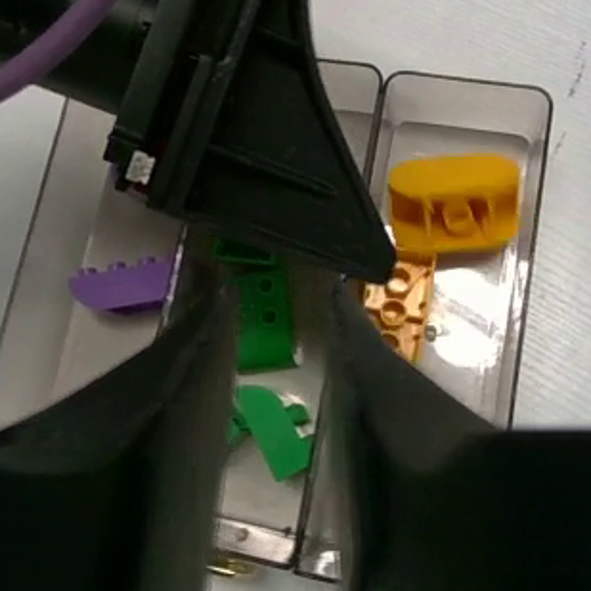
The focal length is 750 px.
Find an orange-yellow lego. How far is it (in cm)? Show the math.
Pixel: (450, 201)
Edges: (391, 204), (517, 204)
Apparent span = 517 - 391 = 126 px
Actual span ~ 6.1 cm
Distance from the camera = focal length * actual span / apparent span = 750 * 6.1 / 126 = 36.3 cm
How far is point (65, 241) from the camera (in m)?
0.418
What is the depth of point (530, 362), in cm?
36.9
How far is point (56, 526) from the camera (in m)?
0.050
